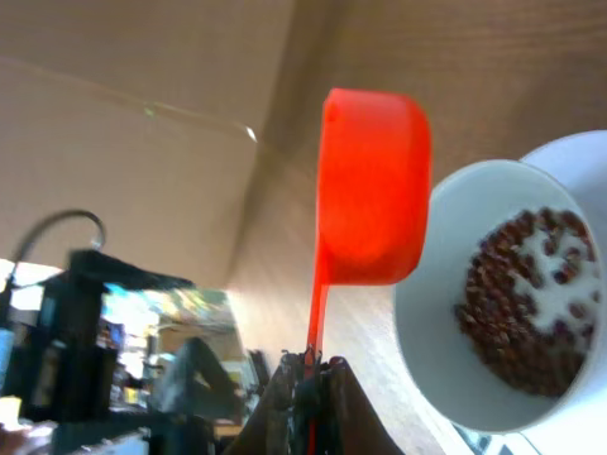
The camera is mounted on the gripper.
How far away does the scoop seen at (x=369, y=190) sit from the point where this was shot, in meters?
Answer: 0.099 m
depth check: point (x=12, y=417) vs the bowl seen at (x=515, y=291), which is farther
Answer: point (x=12, y=417)
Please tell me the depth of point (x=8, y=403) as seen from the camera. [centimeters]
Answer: 26.4 cm
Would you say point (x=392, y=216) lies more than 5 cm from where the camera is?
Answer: yep
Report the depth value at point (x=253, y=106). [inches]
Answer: 36.4 in
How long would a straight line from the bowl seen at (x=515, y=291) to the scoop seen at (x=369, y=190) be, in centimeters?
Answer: 15.0 cm
